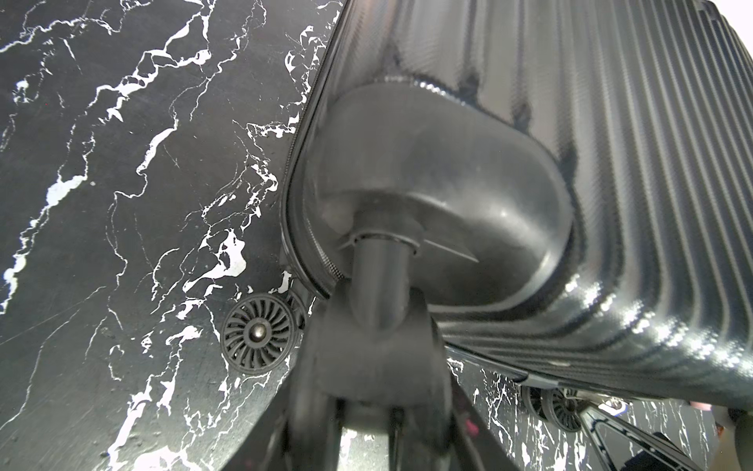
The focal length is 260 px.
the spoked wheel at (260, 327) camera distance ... 9 in
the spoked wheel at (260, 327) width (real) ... 2 in
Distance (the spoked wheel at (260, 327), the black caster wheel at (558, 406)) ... 13 in
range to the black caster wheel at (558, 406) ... 11 in
